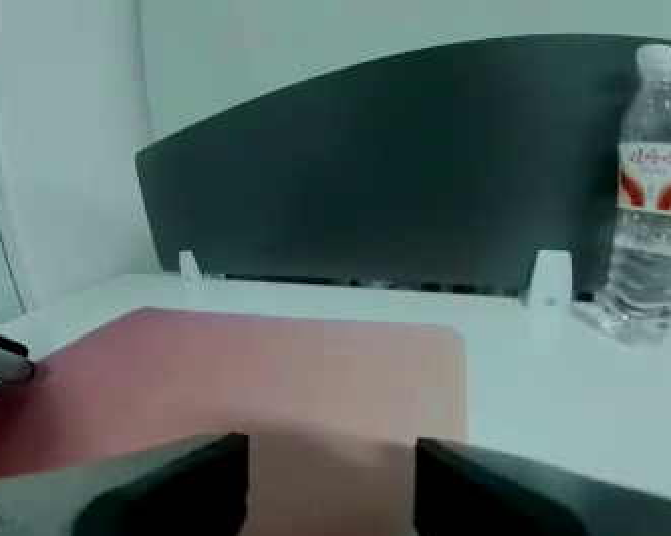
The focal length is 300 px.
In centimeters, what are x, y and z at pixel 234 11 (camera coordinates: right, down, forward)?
(-20.2, -52.8, 50.8)

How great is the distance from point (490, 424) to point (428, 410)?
0.038 meters

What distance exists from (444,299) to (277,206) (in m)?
0.232

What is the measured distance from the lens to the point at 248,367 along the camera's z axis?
0.238 meters

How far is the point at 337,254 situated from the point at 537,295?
8.75 inches

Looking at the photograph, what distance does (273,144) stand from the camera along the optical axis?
1.162ft

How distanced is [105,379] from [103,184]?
2.098ft

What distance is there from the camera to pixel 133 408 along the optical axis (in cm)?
19.6

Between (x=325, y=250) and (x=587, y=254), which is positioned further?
(x=325, y=250)

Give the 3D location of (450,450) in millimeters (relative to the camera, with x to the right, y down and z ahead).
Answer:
(31, 49, 71)

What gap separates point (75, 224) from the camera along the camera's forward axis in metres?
0.594

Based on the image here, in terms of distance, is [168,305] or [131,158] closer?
[168,305]

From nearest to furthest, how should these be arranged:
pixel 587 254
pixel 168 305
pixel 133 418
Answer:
1. pixel 133 418
2. pixel 587 254
3. pixel 168 305

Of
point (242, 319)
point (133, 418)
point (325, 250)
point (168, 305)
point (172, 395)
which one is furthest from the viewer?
point (168, 305)

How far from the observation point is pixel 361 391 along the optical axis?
0.195 metres

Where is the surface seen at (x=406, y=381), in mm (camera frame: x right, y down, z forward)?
(49, 78, 198)

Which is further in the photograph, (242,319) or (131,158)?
(131,158)

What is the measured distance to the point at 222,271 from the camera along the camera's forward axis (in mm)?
477

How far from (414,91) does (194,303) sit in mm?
375

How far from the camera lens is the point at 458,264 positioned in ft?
0.998

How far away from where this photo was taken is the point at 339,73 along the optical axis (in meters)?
0.291

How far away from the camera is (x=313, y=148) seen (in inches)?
13.12

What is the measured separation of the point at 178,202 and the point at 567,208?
20.77 inches
